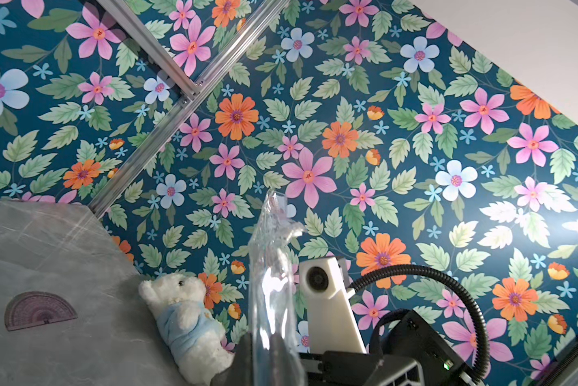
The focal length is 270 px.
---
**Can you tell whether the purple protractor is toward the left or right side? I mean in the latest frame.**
Left.

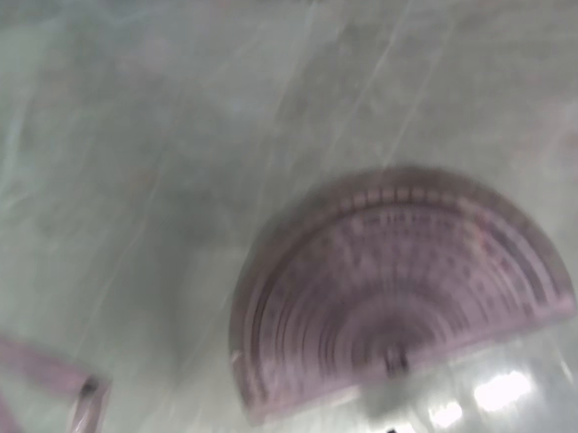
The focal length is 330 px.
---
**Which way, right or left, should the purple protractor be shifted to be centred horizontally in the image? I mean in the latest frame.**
Left.

